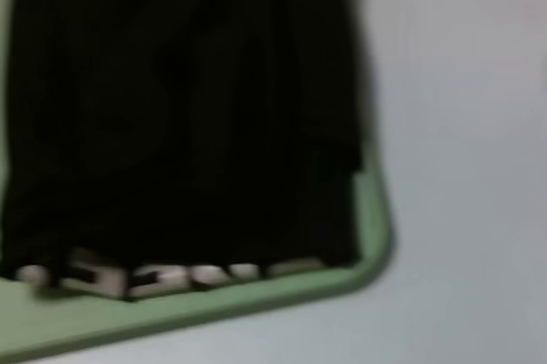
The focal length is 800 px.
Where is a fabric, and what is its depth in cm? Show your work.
Pixel: (182, 103)
Edge pixels: (7, 127), (359, 127)
Apparent size = 359 - 7 = 352 px
Actual size ≈ 19.9 cm
Distance = focal length * actual size / apparent size = 800 * 19.9 / 352 = 45.2 cm
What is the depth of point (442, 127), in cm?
48.2
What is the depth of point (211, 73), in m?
0.442
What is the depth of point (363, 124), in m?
0.484
